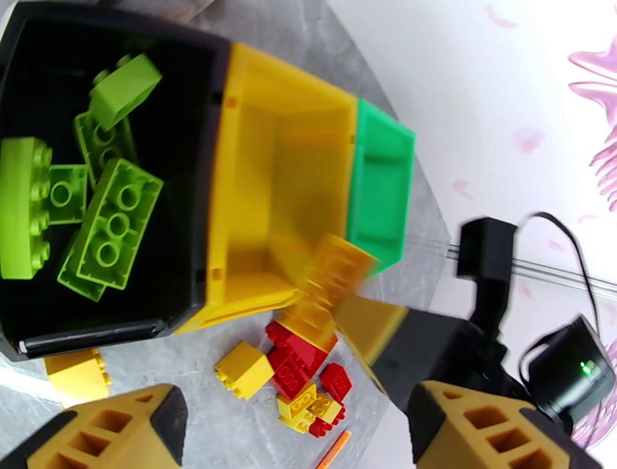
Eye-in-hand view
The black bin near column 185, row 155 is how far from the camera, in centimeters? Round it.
about 15 centimeters
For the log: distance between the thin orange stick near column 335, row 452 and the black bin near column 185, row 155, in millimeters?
about 575 millimeters
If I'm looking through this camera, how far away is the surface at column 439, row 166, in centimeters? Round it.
about 52 centimeters
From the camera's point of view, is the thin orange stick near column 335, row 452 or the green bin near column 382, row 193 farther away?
the thin orange stick
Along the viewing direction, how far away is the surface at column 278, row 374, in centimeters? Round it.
about 32 centimeters
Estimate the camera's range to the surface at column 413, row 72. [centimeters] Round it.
about 35 centimeters
